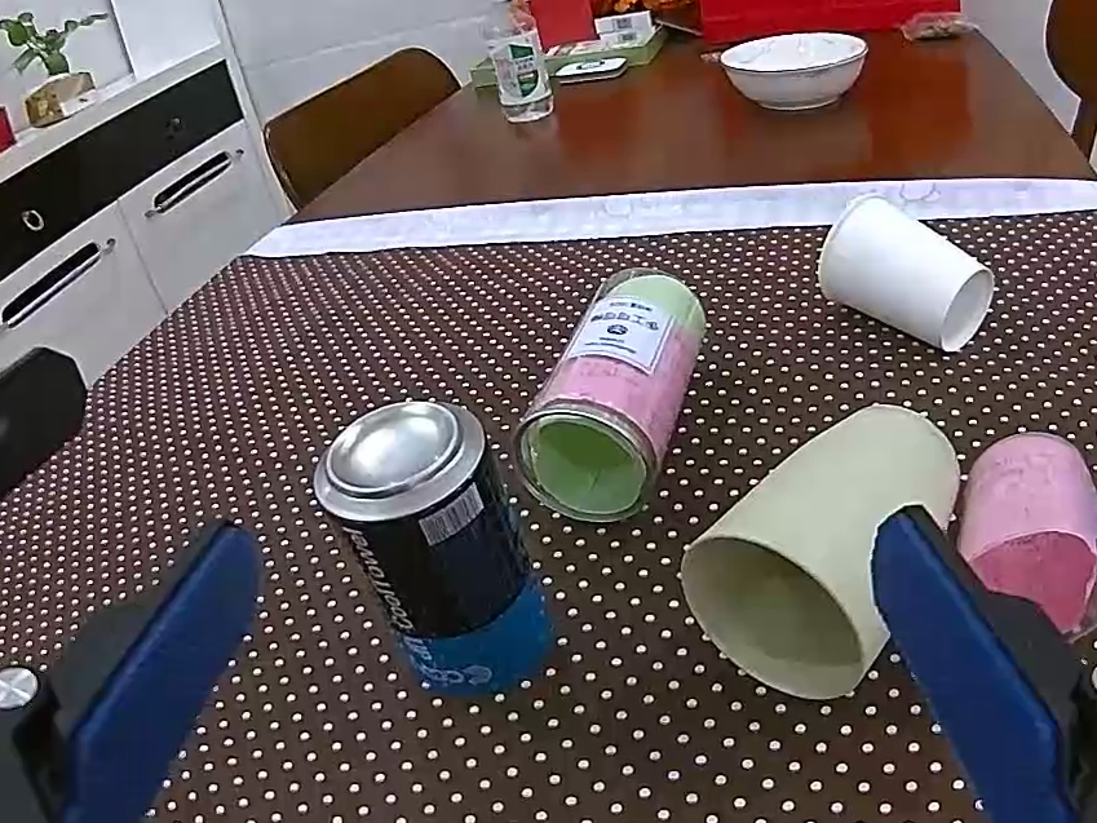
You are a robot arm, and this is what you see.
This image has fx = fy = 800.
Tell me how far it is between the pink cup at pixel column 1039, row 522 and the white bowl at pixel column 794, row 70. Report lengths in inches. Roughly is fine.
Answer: 25in
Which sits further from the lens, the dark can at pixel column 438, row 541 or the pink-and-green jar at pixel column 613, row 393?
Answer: the pink-and-green jar
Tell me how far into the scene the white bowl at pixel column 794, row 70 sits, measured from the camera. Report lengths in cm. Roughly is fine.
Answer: 78cm
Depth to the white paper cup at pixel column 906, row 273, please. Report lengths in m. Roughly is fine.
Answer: 0.41m
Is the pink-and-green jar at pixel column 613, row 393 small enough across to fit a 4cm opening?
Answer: no
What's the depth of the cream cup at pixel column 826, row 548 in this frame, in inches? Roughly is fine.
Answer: 9in
